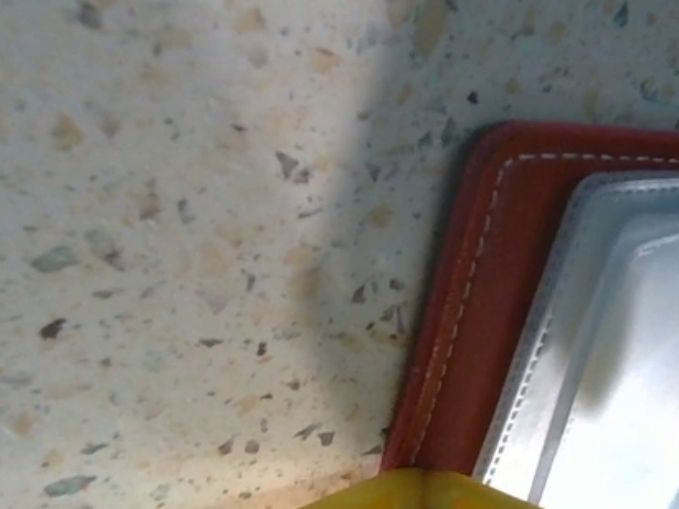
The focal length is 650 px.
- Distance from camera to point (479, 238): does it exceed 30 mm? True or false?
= True.
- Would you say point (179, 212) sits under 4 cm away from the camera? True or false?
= False.
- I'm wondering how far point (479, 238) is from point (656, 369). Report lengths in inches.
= 1.9
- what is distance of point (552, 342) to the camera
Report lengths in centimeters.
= 8.3
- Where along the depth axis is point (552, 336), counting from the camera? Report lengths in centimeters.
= 8.2
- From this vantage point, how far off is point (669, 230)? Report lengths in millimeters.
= 82
